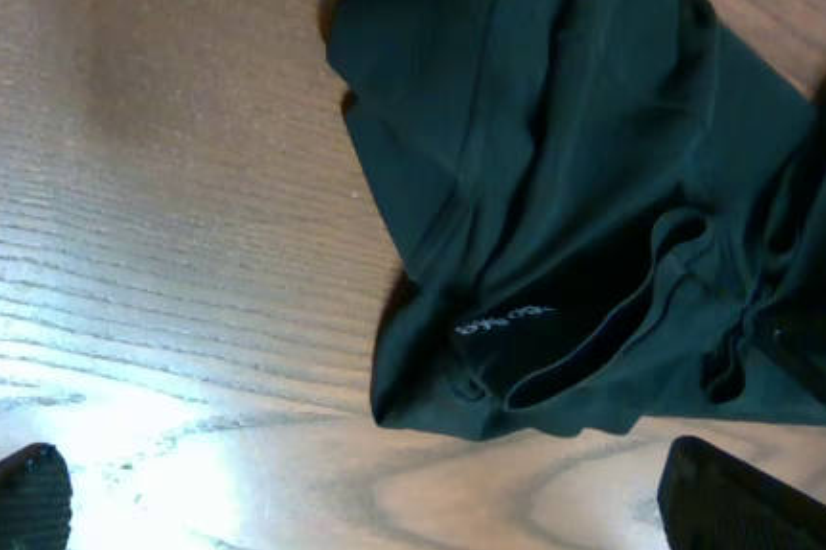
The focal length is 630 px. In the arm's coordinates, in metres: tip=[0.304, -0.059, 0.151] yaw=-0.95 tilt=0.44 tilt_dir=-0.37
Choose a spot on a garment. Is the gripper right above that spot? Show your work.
Garment: pixel (635, 204)
Where the gripper would land: (197, 251)
Gap right in the image ≈ 0.199 m
Gap up in the image ≈ 0.013 m
Image right, in the arm's axes = (cos(yaw), sin(yaw)) = (cos(-0.95), sin(-0.95)) = (0.582, -0.813)
Image up, in the arm's axes = (-sin(yaw), cos(yaw)) = (0.813, 0.582)
Move = gap right * image right + gap up * image up = 0.199 * (0.582, -0.813) + 0.013 * (0.813, 0.582) = (0.126, -0.154) m
Goal = tip + move = (0.304, -0.059) + (0.126, -0.154) = (0.430, -0.213) m
Length of the move = sqrt(0.126^2 + (-0.154)^2) = 0.199 m
Lined up (within 0.02 m)? 0.199 >= 0.02, so no
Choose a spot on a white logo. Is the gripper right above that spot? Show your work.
White logo: pixel (485, 324)
Where the gripper would land: (197, 251)
Gap right in the image ≈ 0.125 m
Gap up in the image ≈ -0.040 m
Image right, in the arm's axes = (cos(yaw), sin(yaw)) = (cos(-0.95), sin(-0.95)) = (0.582, -0.813)
Image up, in the arm's axes = (-sin(yaw), cos(yaw)) = (0.813, 0.582)
Move = gap right * image right + gap up * image up = 0.125 * (0.582, -0.813) + (-0.040) * (0.813, 0.582) = (0.040, -0.125) m
Goal = tip + move = (0.304, -0.059) + (0.040, -0.125) = (0.344, -0.184) m
Length of the move = sqrt(0.040^2 + (-0.125)^2) = 0.131 m
Lined up (within 0.02 m)? 0.131 >= 0.02, so no
